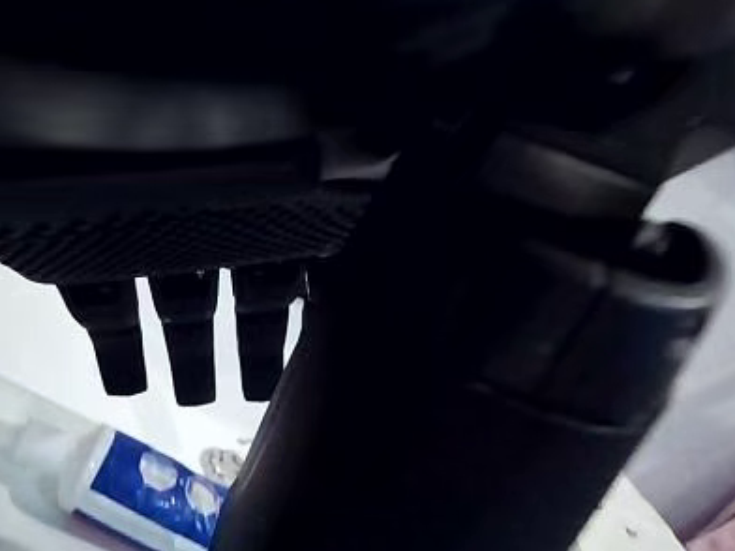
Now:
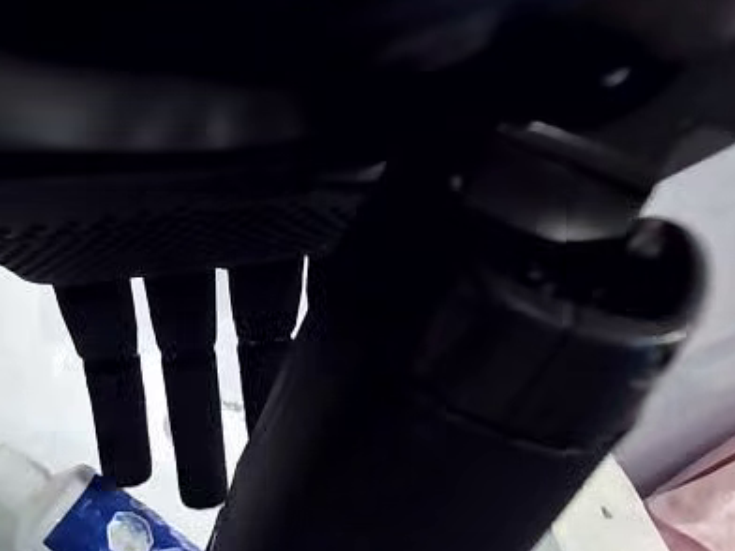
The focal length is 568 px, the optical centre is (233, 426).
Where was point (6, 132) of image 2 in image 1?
on the gripper
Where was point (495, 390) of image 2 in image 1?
on the gripper
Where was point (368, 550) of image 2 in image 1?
on the gripper
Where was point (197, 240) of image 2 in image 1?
on the gripper
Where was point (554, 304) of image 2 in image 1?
on the gripper
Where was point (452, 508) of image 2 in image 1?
on the gripper
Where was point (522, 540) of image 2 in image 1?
on the gripper
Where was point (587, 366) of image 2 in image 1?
on the gripper
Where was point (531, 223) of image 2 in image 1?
on the gripper
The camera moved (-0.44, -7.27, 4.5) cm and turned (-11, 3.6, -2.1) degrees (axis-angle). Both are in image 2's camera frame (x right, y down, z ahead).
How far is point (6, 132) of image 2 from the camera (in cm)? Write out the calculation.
Same point in image 1: it moves with the camera, so can't triangulate
Depth ≈ 5.1 cm
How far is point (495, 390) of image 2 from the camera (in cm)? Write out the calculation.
Same point in image 1: it moves with the camera, so can't triangulate
Depth ≈ 4.3 cm
